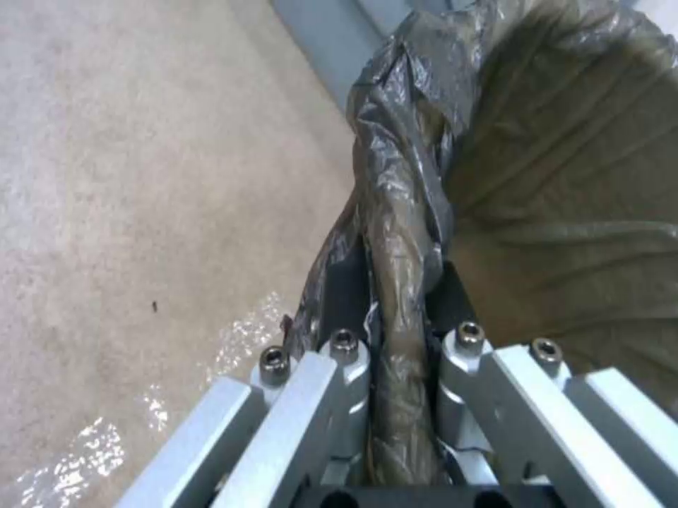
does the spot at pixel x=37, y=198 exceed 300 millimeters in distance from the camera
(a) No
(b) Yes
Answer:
b
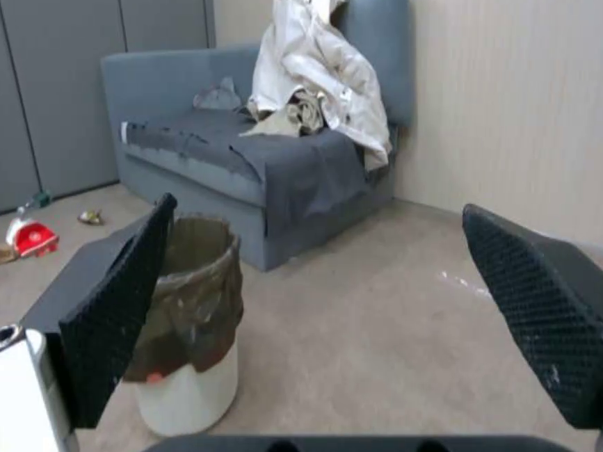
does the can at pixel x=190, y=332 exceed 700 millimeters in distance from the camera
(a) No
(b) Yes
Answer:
a
